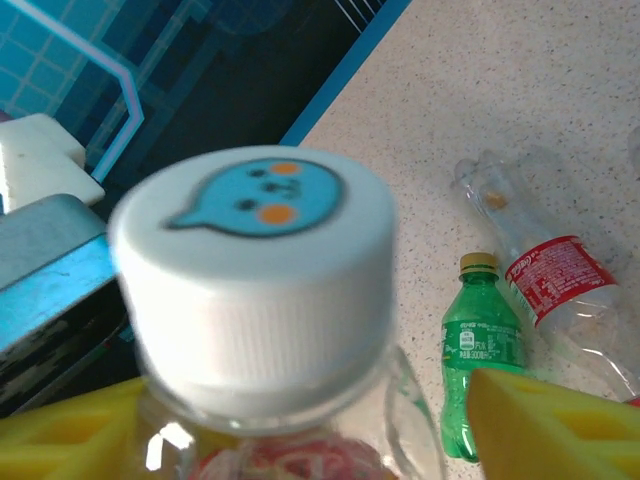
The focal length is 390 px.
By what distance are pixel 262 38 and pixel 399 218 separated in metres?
0.368

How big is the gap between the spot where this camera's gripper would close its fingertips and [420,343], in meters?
0.311

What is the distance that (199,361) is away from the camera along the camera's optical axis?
0.062 metres

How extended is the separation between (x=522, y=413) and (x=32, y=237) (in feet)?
0.314

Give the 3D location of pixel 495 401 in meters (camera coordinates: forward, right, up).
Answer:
(0.079, 0.035, -0.032)

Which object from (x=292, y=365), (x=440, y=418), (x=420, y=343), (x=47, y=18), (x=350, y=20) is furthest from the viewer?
(x=350, y=20)

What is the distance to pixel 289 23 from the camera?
0.605m

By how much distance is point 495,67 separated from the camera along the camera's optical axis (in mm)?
449

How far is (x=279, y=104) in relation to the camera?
2.197ft

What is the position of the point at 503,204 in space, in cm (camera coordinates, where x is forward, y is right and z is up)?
(34.5, 16.1, 3.5)

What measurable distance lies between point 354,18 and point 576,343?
23.61 inches

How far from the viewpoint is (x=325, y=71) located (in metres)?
0.676

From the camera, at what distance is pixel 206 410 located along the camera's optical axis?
2.66 inches

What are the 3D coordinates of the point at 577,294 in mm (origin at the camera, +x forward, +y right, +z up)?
(260, 172, -34)

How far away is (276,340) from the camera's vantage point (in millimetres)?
61

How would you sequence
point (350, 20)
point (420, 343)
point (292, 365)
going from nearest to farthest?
point (292, 365), point (420, 343), point (350, 20)

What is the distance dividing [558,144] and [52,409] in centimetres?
42.3

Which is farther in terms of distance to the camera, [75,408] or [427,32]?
[427,32]

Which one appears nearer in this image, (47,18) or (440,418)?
(440,418)

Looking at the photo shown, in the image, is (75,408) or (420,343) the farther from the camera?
(420,343)

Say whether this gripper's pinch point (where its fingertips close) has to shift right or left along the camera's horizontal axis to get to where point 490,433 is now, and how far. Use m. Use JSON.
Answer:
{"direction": "right", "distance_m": 0.034}

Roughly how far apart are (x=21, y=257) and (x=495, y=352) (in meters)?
0.291

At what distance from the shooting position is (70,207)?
0.080m

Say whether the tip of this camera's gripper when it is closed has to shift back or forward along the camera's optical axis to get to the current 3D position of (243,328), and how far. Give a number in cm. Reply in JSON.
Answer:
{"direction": "back", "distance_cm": 3.4}

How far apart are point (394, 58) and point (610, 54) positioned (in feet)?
0.915

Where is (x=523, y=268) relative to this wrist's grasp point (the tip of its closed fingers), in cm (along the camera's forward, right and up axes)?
(19.7, 14.9, 1.6)

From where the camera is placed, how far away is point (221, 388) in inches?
2.55
